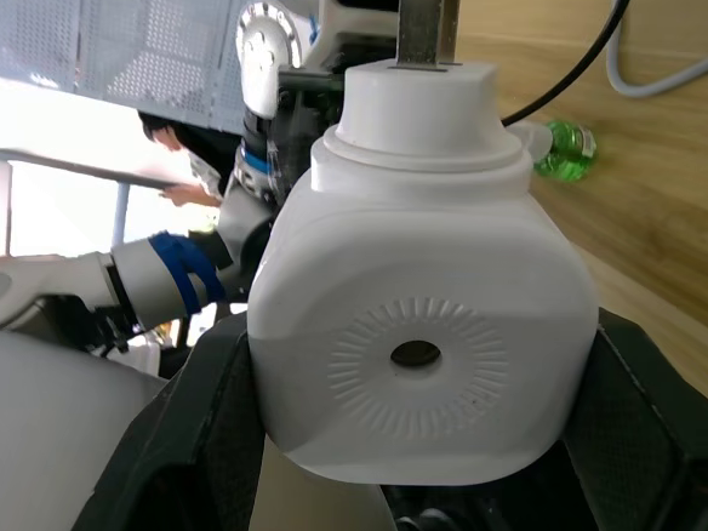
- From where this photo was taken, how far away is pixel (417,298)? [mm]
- 72 millimetres.
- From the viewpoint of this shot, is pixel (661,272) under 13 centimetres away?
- no
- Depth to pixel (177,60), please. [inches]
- The camera is 49.5 inches from pixel (177,60).
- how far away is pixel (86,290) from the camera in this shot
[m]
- It's 0.314 metres away.
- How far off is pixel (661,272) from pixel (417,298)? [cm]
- Close to 30.1 centimetres.
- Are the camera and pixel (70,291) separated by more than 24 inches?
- no
